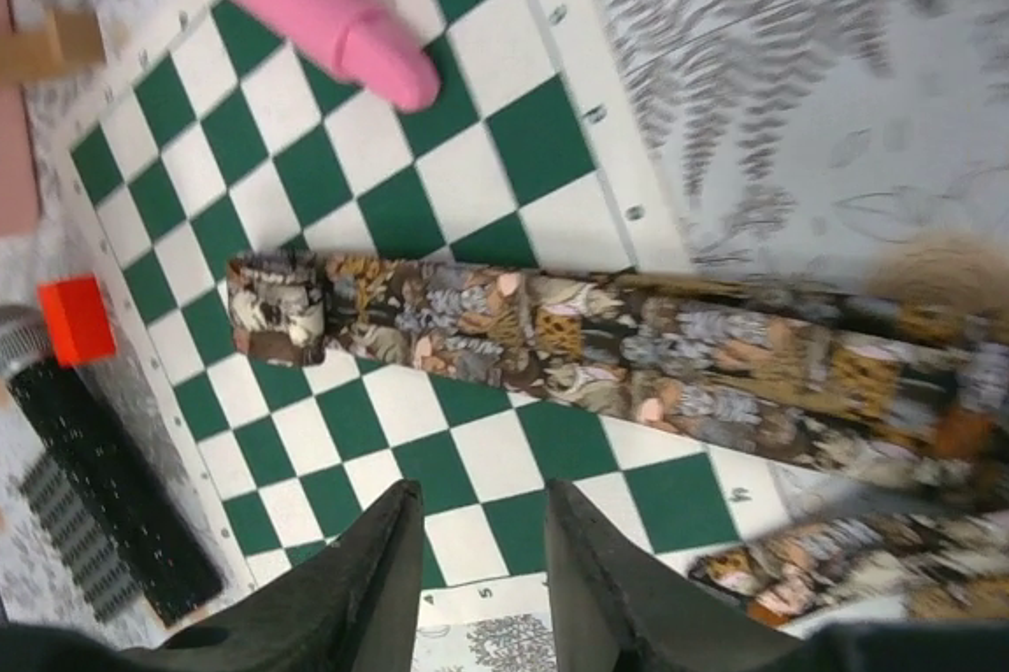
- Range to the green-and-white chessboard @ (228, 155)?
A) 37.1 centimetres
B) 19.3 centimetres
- A) 37.1 centimetres
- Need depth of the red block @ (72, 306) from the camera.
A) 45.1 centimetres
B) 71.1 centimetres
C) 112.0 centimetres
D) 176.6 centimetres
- A) 45.1 centimetres
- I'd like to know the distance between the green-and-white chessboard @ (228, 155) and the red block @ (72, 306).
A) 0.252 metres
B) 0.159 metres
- B) 0.159 metres
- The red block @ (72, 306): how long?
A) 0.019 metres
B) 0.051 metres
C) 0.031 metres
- B) 0.051 metres
